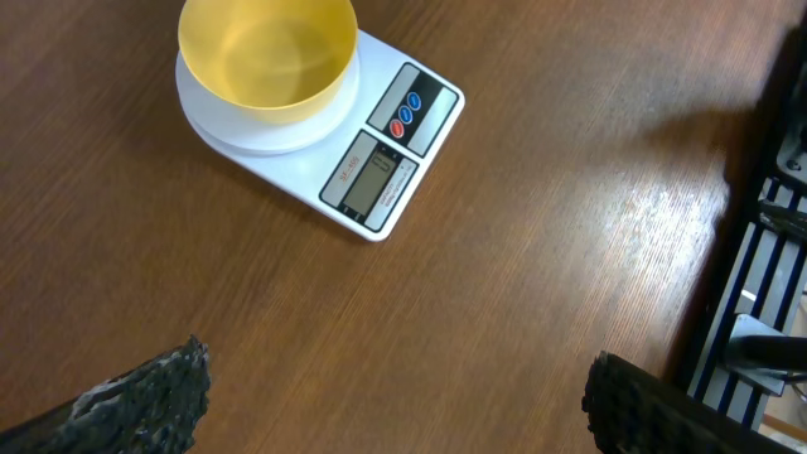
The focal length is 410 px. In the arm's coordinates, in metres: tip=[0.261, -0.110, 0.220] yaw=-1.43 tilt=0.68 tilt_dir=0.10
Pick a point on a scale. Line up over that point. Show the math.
Scale: at (380, 165)
Spot straight below the gripper: (391, 337)
Offset right in the image ≈ -0.011 m
Offset up in the image ≈ 0.134 m
Image right, in the arm's axes = (cos(yaw), sin(yaw)) = (cos(-1.43), sin(-1.43)) = (0.140, -0.990)
Image up, in the arm's axes = (-sin(yaw), cos(yaw)) = (0.990, 0.140)
Move = offset right × image right + offset up × image up = -0.011 × (0.140, -0.990) + 0.134 × (0.990, 0.140) = (0.131, 0.030) m
Target = tip + move = (0.261, -0.110) + (0.131, 0.030) = (0.392, -0.080) m
Distance to move = √(0.131² + 0.030²) = 0.134 m
Lined up already (within 0.02 m)? 0.134 ≥ 0.02, so no
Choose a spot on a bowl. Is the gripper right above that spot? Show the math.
Bowl: at (267, 54)
Spot straight below the gripper: (391, 337)
Offset right in the image ≈ -0.100 m
Offset up in the image ≈ 0.213 m
Image right, in the arm's axes = (cos(yaw), sin(yaw)) = (cos(-1.43), sin(-1.43)) = (0.140, -0.990)
Image up, in the arm's axes = (-sin(yaw), cos(yaw)) = (0.990, 0.140)
Move = offset right × image right + offset up × image up = -0.100 × (0.140, -0.990) + 0.213 × (0.990, 0.140) = (0.197, 0.129) m
Target = tip + move = (0.261, -0.110) + (0.197, 0.129) = (0.458, 0.019) m
Distance to move = √(0.197² + 0.129²) = 0.235 m
Lined up (within 0.02 m)? 0.235 ≥ 0.02, so no
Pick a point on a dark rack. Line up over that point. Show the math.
Dark rack: at (769, 254)
Spot straight below the gripper: (391, 337)
Offset right in the image ≈ 0.317 m
Offset up in the image ≈ 0.070 m
Image right, in the arm's axes = (cos(yaw), sin(yaw)) = (cos(-1.43), sin(-1.43)) = (0.140, -0.990)
Image up, in the arm's axes = (-sin(yaw), cos(yaw)) = (0.990, 0.140)
Move = offset right × image right + offset up × image up = 0.317 × (0.140, -0.990) + 0.070 × (0.990, 0.140) = (0.114, -0.304) m
Target = tip + move = (0.261, -0.110) + (0.114, -0.304) = (0.375, -0.414) m
Distance to move = √(0.114² + (-0.304)²) = 0.325 m
Lined up already (within 0.02 m)? 0.325 ≥ 0.02, so no
